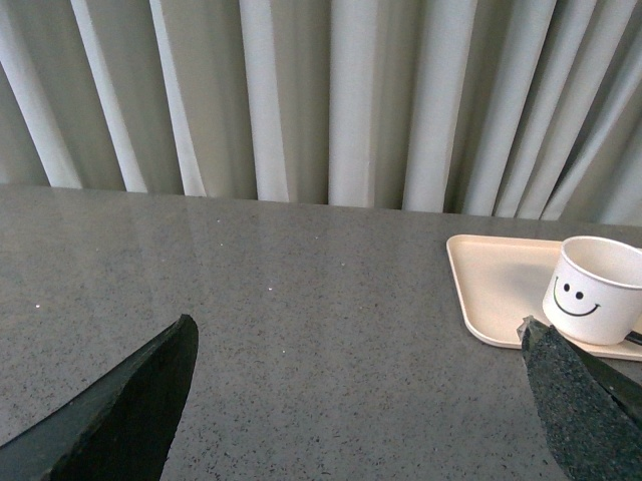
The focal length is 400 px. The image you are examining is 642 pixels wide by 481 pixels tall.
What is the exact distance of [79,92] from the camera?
26.73 inches

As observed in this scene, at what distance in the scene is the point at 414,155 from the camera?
0.648 metres

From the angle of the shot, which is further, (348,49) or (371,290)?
(348,49)

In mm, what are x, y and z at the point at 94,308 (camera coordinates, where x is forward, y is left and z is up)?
(464, 263, -72)

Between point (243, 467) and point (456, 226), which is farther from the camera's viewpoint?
point (456, 226)

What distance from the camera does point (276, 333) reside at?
43.0cm

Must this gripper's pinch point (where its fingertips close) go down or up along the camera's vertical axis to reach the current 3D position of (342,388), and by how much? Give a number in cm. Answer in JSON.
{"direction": "down", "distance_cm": 11.0}

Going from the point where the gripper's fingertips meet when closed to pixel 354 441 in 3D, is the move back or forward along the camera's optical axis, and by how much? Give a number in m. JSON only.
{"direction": "forward", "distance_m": 0.223}

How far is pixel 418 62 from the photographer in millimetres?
575

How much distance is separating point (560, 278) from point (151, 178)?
2.180 feet

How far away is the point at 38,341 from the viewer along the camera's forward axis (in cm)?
41.7

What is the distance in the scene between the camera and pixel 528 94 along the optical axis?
22.39 inches

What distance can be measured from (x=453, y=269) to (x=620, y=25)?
0.358m

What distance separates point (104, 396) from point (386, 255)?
51.3 cm

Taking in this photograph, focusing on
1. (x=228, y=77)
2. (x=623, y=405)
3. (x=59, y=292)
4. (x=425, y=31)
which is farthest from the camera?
(x=228, y=77)

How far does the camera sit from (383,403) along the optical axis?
1.170 ft

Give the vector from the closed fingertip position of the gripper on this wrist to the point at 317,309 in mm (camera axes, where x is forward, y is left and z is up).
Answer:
(364, 12, -51)

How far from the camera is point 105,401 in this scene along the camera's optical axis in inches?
2.70

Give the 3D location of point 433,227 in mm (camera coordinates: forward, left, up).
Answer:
(638, -181, 30)

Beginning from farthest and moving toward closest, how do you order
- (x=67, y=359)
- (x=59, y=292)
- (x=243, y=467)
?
(x=59, y=292)
(x=67, y=359)
(x=243, y=467)

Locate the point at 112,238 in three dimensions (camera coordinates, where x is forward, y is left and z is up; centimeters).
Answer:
(60.0, 31.2, 1.2)

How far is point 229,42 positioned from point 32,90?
33.6 cm

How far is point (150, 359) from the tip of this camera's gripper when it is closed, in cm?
4.8

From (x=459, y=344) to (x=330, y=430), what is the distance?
0.170 metres

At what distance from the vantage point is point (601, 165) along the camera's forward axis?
620 millimetres

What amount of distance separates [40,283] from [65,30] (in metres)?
0.404

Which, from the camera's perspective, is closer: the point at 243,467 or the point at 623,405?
the point at 623,405
